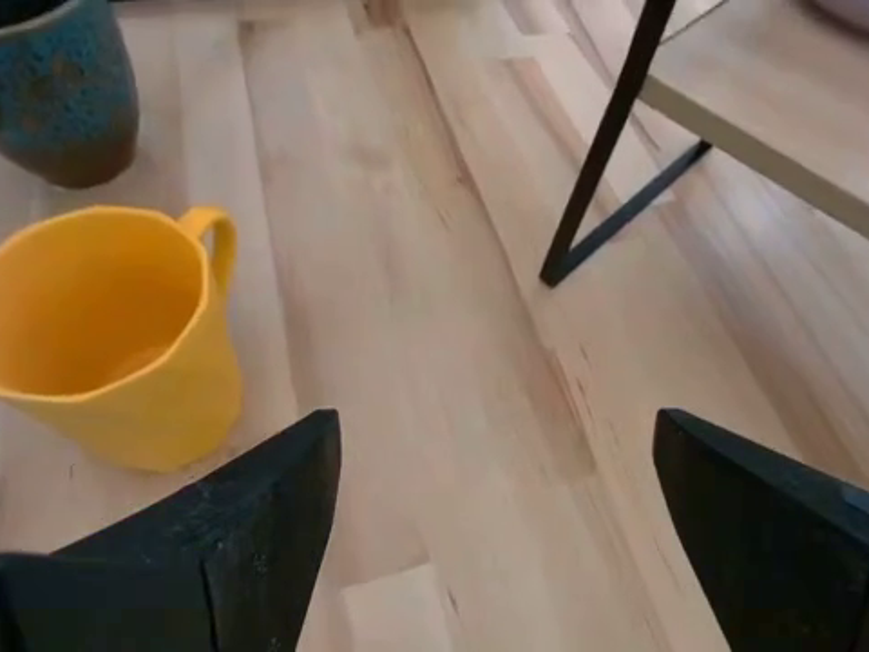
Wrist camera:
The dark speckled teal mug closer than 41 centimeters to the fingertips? yes
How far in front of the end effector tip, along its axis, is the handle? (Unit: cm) Close to 16.8 centimeters.
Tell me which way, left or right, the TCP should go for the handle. left
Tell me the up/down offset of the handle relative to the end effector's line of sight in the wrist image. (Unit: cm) You need 1.1 centimeters up.
